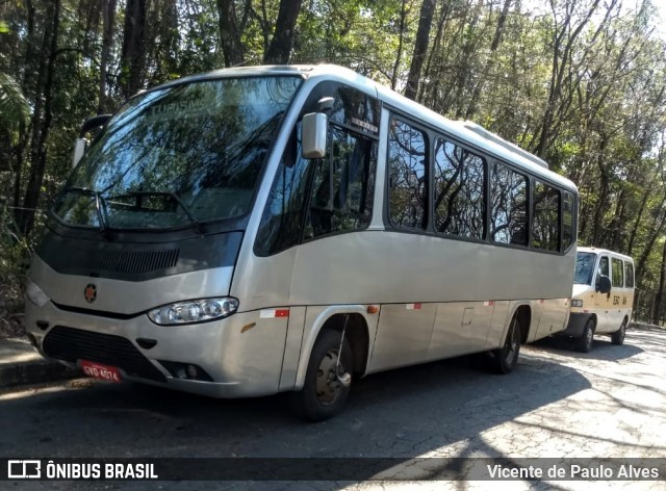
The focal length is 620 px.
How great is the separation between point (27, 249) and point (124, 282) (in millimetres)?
4510

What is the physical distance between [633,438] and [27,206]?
9211 mm

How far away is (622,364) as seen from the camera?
11945 millimetres

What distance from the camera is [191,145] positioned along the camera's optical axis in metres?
5.13

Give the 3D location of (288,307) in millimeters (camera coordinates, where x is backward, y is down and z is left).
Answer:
(-4812, 477, 341)

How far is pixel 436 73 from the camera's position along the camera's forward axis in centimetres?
1588

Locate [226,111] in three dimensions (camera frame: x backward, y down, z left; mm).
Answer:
(-5273, -1129, 901)

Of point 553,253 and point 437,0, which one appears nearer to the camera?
point 553,253

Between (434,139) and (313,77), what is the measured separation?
2.09 m

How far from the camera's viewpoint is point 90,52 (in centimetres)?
1059

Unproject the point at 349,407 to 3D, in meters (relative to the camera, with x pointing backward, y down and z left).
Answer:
(-6.27, 1.62, -0.16)

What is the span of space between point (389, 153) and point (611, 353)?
9933mm

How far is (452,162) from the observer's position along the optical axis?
23.9 feet

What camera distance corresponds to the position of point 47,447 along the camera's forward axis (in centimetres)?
438

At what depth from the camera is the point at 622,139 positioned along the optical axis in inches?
984

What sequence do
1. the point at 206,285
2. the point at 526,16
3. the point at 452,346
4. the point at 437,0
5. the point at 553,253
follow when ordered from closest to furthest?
the point at 206,285
the point at 452,346
the point at 553,253
the point at 437,0
the point at 526,16

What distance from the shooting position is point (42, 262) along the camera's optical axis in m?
5.10

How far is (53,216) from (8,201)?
6.25 m

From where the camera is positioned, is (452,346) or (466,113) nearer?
(452,346)

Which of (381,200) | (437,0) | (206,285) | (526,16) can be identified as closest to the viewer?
(206,285)

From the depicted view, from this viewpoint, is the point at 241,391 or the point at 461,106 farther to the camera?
the point at 461,106

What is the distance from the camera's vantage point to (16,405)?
5.25 metres

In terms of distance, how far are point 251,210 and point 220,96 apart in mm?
1433
